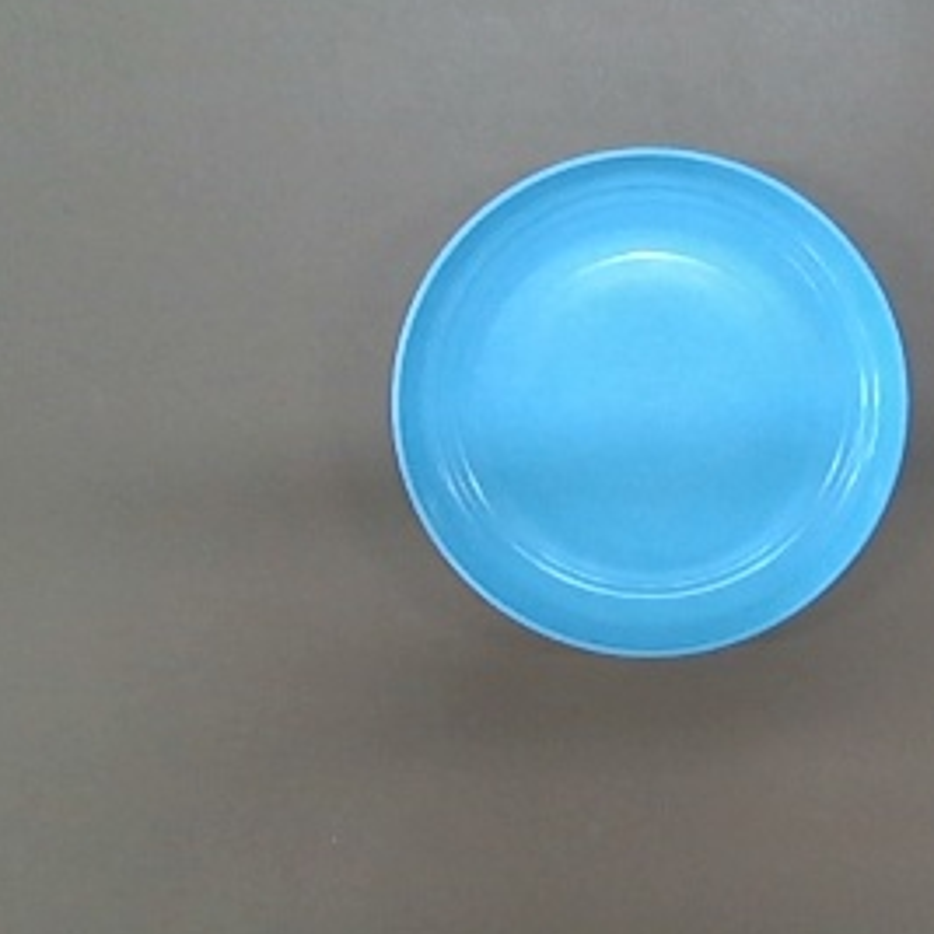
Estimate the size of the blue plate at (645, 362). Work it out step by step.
Physical size ≈ 19.7 cm
Edge pixels: (393, 404), (907, 404)
Size in the image = 907 − 393 = 514 px
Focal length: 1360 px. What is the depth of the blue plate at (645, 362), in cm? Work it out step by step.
Depth = focal length × physical size / size in the image = 1360 × 19.7 / 514 = 52.1 cm
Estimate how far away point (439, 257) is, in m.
0.50
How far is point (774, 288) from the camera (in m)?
0.53
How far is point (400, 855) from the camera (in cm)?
58.1
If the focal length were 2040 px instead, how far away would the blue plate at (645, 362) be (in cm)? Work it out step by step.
Depth = focal length × physical size / size in the image = 2040 × 19.7 / 514 = 78.2 cm
